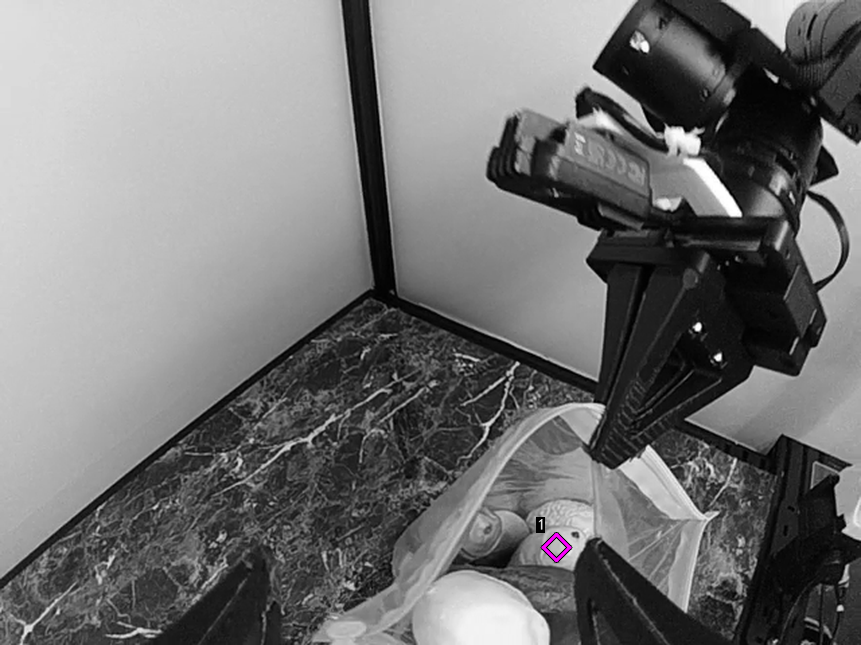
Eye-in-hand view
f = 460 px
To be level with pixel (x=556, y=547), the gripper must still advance 0.171 m.
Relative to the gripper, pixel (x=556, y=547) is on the right.
